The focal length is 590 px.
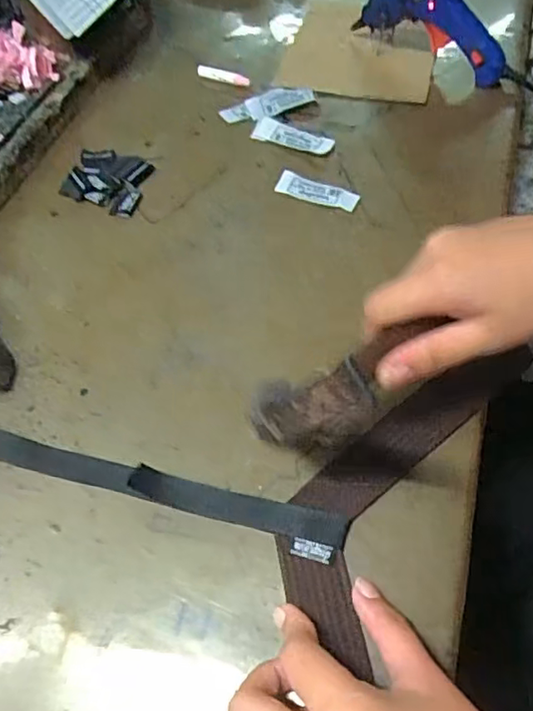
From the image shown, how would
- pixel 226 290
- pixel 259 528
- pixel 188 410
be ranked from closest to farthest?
pixel 259 528 → pixel 188 410 → pixel 226 290

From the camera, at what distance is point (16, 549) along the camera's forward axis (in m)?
0.33

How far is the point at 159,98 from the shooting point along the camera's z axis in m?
0.55

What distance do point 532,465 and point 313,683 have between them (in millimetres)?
301

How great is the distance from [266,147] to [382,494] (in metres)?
0.30

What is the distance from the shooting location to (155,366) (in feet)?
1.26

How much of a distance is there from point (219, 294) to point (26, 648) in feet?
0.76

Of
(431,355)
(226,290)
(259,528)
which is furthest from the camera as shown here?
(226,290)

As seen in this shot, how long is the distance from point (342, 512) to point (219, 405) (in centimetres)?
10.1

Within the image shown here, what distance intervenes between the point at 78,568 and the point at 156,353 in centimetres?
13.6

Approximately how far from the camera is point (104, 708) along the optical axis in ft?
0.91

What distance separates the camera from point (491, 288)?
0.26 m

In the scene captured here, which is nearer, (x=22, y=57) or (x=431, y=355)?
(x=431, y=355)

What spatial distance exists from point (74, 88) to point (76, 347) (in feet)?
0.86

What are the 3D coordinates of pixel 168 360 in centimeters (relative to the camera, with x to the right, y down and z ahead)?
(-5.9, 0.5, 38.8)

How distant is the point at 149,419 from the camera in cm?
36.3

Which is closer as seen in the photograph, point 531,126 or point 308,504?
point 308,504

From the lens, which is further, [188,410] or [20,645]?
[188,410]

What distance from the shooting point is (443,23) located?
48.0 cm

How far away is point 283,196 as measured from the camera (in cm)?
45.2

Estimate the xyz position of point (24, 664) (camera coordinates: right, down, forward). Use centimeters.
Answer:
(-11.3, 14.9, 29.4)

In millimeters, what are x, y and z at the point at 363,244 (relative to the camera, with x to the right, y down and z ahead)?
(72, -78, 419)

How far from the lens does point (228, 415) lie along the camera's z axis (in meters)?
0.35
